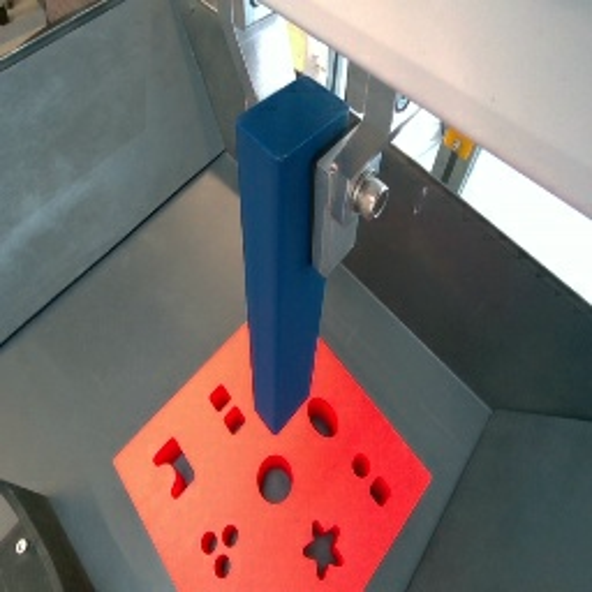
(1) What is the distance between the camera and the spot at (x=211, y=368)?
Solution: It's roughly 403 mm from the lens.
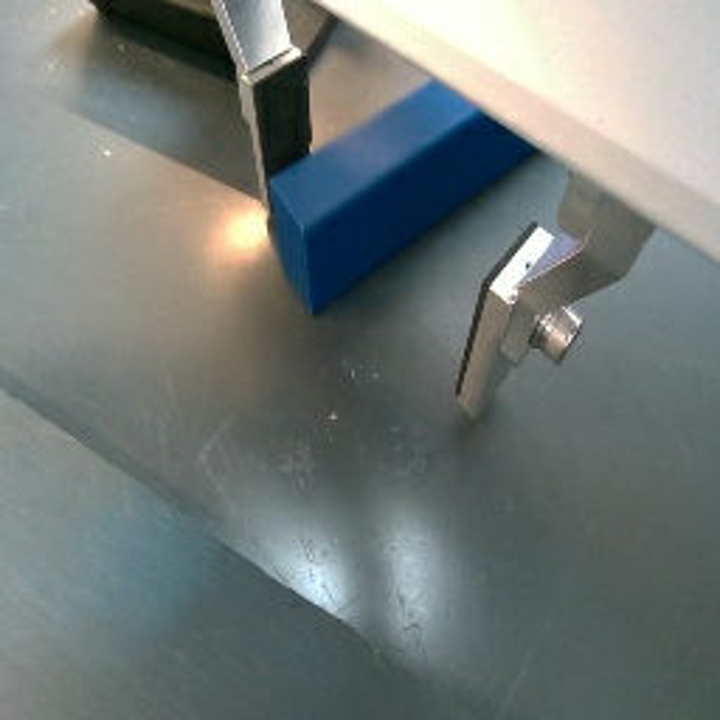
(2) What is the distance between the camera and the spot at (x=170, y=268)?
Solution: It's roughly 161 mm from the lens.
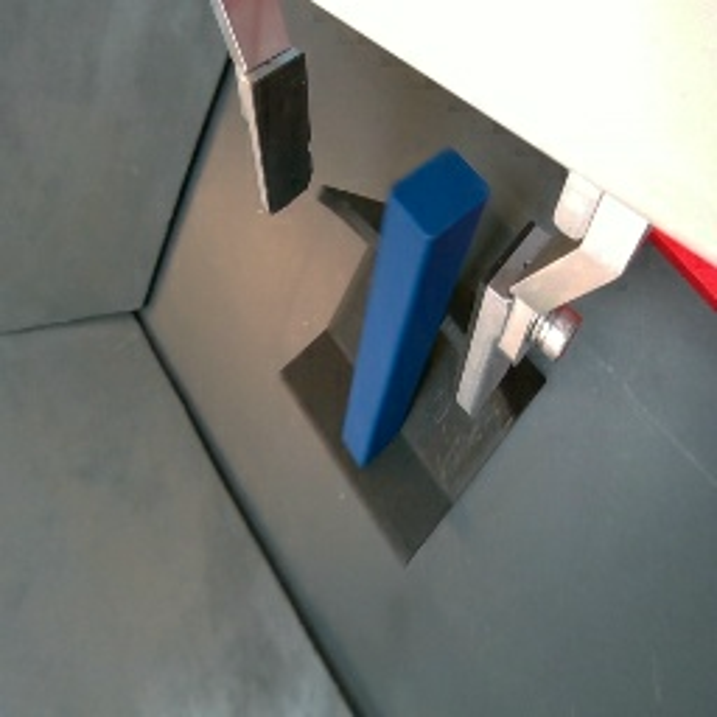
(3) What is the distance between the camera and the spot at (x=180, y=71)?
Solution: It's roughly 333 mm from the lens.
